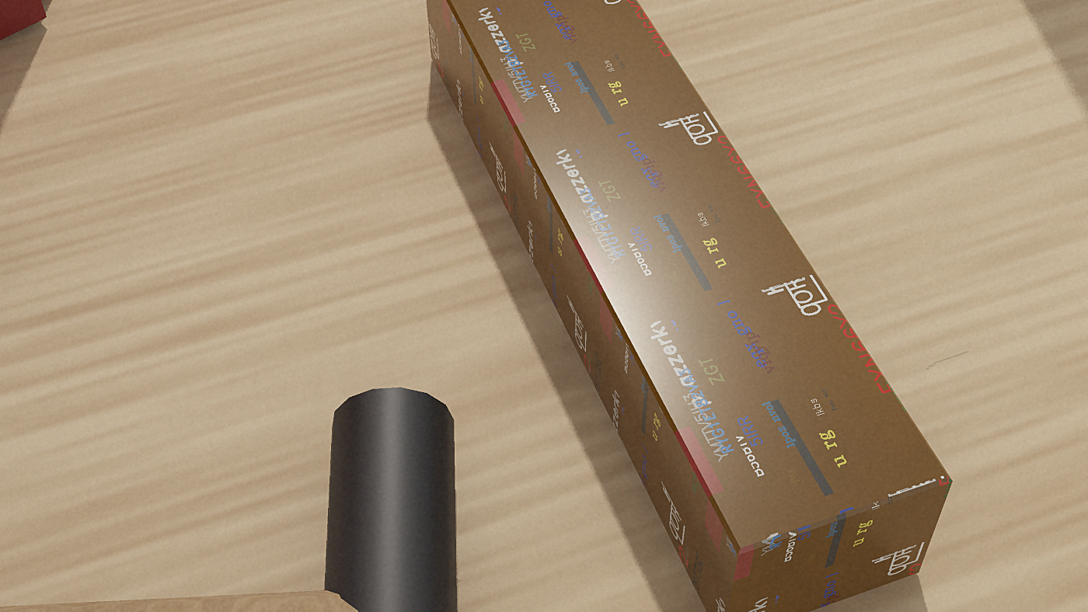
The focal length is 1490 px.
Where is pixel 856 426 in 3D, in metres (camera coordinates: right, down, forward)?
(0.062, 0.024, 0.298)

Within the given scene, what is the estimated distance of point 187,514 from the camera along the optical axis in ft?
1.08

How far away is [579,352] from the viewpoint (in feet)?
1.16

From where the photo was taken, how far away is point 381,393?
1.041 ft

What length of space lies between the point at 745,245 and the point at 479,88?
3.49 inches

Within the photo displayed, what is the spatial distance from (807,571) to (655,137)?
0.11 metres

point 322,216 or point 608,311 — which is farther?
point 322,216

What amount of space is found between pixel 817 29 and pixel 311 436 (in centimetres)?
19.5

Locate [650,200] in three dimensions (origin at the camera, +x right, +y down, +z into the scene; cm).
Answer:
(2.4, -2.4, 33.8)

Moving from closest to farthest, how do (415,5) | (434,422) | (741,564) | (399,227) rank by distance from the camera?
(741,564) → (434,422) → (399,227) → (415,5)

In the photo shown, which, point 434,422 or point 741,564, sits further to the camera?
point 434,422

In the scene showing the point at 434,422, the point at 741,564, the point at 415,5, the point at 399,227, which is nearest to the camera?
the point at 741,564

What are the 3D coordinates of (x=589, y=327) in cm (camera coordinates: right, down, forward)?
(1.0, 0.5, 33.9)

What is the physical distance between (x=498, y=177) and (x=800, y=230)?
0.08 meters

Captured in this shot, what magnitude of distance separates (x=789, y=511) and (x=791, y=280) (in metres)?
0.06

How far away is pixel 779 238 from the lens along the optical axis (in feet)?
1.08

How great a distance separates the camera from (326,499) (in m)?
0.33

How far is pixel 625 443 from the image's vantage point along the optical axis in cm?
33.7

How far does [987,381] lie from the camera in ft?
1.15

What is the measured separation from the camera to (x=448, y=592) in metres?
0.29

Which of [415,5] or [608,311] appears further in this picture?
[415,5]

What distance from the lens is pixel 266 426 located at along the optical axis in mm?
344

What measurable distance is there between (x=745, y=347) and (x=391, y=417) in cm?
7.6
